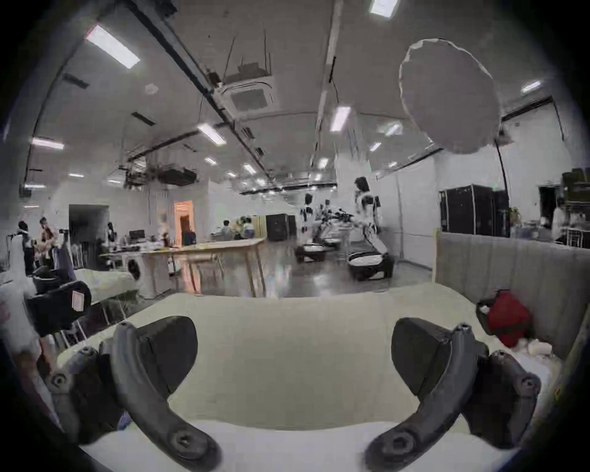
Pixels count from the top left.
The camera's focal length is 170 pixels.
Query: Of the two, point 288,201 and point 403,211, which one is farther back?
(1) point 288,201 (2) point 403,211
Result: (1)
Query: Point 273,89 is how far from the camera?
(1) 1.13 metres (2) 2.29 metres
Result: (2)
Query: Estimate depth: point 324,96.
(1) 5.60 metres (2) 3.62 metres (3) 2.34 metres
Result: (2)
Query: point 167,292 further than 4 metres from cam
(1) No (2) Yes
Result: (1)
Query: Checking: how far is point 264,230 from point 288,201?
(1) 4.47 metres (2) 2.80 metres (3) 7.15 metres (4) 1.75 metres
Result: (4)
